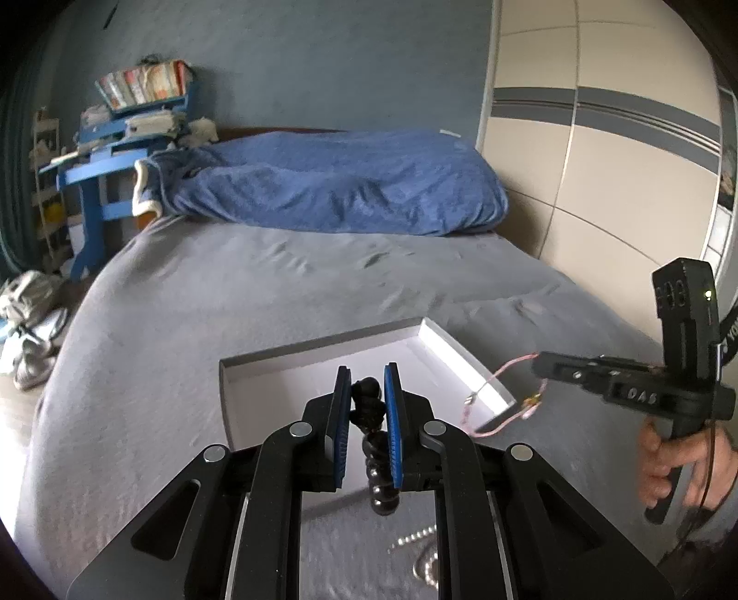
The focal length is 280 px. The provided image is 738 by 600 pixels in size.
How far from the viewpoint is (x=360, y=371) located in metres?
0.353

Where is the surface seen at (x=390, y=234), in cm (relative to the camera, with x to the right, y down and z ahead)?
(7.3, -23.6, 93.4)

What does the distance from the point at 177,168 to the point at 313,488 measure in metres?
1.098

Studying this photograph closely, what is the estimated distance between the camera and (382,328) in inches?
15.27

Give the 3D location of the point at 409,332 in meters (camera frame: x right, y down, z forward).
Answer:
(0.059, 0.039, 0.414)

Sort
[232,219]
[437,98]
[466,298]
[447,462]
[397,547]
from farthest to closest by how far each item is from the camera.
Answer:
[437,98] → [232,219] → [466,298] → [397,547] → [447,462]

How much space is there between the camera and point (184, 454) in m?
0.210

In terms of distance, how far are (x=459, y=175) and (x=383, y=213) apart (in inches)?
13.27

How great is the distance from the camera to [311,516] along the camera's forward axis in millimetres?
185

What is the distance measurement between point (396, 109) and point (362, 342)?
5.573 feet

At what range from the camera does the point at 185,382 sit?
0.288m

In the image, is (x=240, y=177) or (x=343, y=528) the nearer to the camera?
(x=343, y=528)

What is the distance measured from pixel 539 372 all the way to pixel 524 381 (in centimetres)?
21.7

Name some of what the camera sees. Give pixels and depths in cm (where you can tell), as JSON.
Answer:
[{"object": "black bead bracelet", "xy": [376, 480]}, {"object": "shallow white box", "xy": [258, 364], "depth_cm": 31.5}, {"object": "silver bead chain", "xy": [415, 537]}, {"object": "blue blanket", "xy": [341, 184], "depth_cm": 90.3}, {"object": "wardrobe", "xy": [599, 161]}]

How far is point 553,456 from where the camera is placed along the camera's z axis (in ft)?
0.826

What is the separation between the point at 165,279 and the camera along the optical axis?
1.554 ft

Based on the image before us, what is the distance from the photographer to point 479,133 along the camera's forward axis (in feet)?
5.596

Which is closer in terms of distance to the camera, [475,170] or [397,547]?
[397,547]
